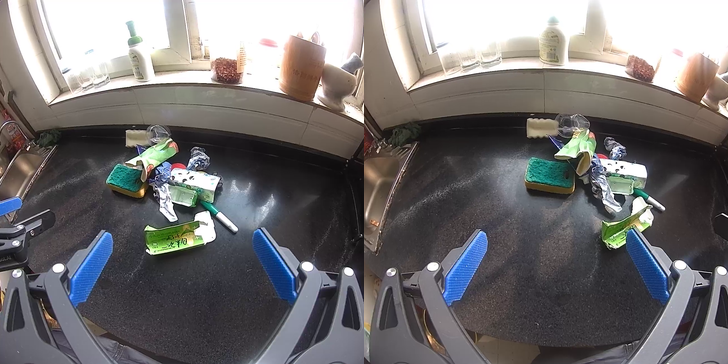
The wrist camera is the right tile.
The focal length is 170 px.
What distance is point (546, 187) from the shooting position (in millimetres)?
349

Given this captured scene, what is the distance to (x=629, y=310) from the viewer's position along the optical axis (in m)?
0.229

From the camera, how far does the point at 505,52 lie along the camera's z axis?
362 millimetres

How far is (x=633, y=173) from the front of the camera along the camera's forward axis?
1.114 ft

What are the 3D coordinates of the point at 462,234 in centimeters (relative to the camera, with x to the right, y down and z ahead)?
(-17.5, 10.9, 31.9)

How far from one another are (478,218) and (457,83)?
354mm

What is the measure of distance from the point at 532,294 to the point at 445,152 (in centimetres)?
43.3

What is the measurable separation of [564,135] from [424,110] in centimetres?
47.7

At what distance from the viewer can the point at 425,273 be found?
0.061m

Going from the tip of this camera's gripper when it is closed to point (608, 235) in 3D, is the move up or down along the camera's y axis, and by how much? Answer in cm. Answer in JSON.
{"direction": "down", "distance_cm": 6.3}

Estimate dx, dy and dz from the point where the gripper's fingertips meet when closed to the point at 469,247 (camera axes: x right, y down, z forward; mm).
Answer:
(-54, 6, -37)

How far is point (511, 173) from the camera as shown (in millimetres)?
393

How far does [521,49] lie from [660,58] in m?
0.354

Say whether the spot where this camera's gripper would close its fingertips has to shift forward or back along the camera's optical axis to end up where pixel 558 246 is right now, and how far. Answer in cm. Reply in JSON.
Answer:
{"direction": "forward", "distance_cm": 17.7}

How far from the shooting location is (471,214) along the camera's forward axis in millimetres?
343

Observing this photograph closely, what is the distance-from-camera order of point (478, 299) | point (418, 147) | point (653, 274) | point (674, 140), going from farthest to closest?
point (418, 147)
point (674, 140)
point (478, 299)
point (653, 274)

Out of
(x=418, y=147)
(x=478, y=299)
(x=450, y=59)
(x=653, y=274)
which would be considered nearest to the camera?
(x=653, y=274)

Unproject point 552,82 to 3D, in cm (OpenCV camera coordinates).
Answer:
(1.2, -23.7, 36.0)

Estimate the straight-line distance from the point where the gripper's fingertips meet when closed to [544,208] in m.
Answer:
0.219

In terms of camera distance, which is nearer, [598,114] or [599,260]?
[599,260]

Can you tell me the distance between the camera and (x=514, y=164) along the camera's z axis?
406 mm

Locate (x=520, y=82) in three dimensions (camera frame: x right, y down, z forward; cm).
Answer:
(-6.5, -24.1, 36.7)

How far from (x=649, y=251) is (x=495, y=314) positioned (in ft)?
0.985

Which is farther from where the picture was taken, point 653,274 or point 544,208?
point 544,208

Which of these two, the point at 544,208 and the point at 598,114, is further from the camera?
the point at 598,114

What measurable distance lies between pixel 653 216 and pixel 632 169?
113 mm

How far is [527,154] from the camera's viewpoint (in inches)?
16.63
